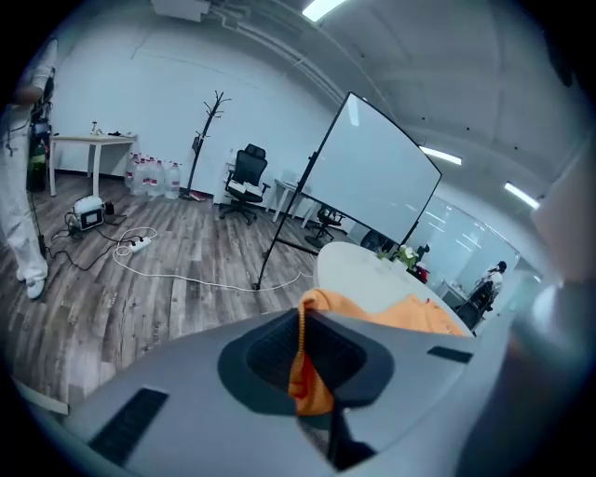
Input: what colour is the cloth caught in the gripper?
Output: orange
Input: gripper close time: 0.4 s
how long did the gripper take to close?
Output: the gripper took 0.4 s to close.
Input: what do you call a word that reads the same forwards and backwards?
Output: a palindrome
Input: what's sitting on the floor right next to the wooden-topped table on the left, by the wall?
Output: a group of big clear plastic bottles is on the floor next to the table.
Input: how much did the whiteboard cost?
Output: can't tell from the photo
Input: depth from camera for the whiteboard at column 382, row 177
Round it. Reply in plain English.
Output: From the lens, the whiteboard at column 382, row 177 is about 1.0 m away.
Input: Taking 0.71 m as the threshold, is point column 286, row 268 beyond it from the camera?
Output: yes
